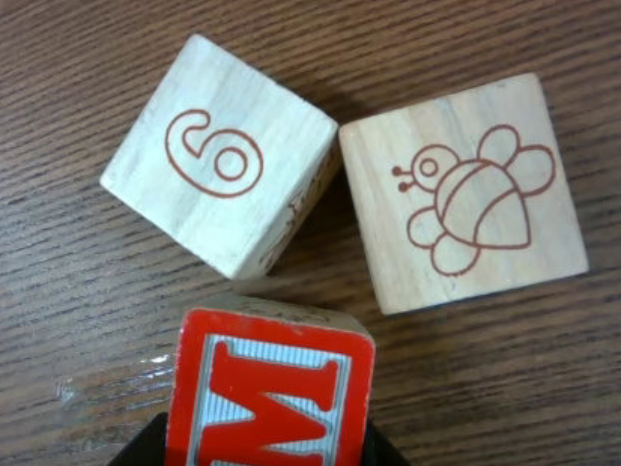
(1) For a person standing opposite the camera and facing it, which side of the bee cube at x=454, y=167 is the red-topped letter cube at x=274, y=358 on from their point of view, left or right?
Solution: right
(2) If this photo were flipped upside down, would the red-topped letter cube at x=274, y=358 appear below the bee cube at x=454, y=167?
Solution: no
(3) A caption banner slides in from one edge of the photo. From which edge, bottom or top, must it come to cover the red-topped letter cube at x=274, y=358 before the bee cube at x=454, y=167?
Solution: bottom
(4) For a vector drawn from the bee cube at x=454, y=167 to the red-topped letter cube at x=274, y=358 in image coordinates, does its horizontal component point right or left?
Solution: left
